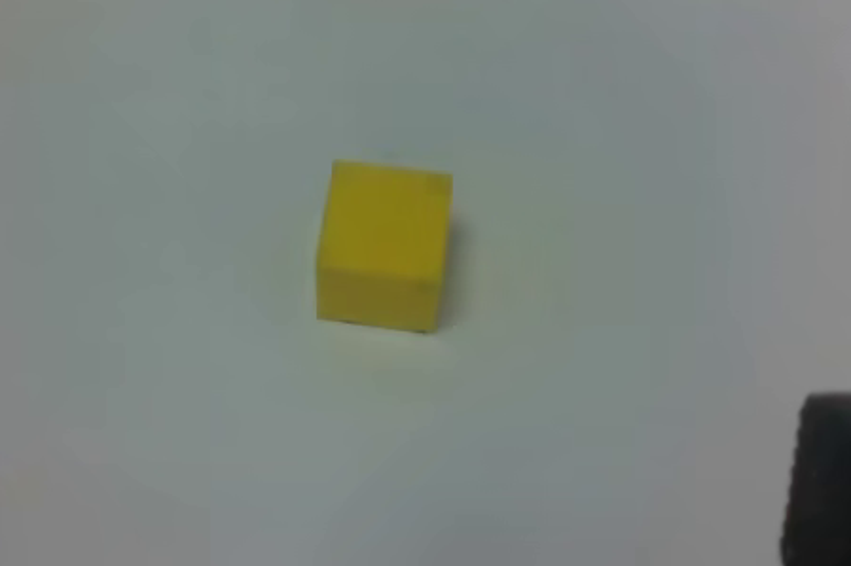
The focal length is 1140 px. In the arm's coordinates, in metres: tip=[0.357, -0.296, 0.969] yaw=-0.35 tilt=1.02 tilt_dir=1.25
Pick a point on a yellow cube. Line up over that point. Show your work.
Yellow cube: at (385, 245)
Spot straight below the gripper: below the picture
Error right in the picture ≈ 0.006 m
Error up in the picture ≈ 0.150 m
Picture right, in the arm's axes = (cos(yaw), sin(yaw)) = (cos(-0.35), sin(-0.35)) = (0.939, -0.343)
Picture up, in the arm's axes = (-sin(yaw), cos(yaw)) = (0.343, 0.939)
Move = error right × picture right + error up × picture up = 0.006 × (0.939, -0.343) + 0.150 × (0.343, 0.939) = (0.057, 0.139) m
New position = tip + move = (0.357, -0.296) + (0.057, 0.139) = (0.414, -0.157) m
Length of the move = √(0.057² + 0.139²) = 0.150 m
Lined up to begin with (within 0.02 m)? 0.150 ≥ 0.02, so no
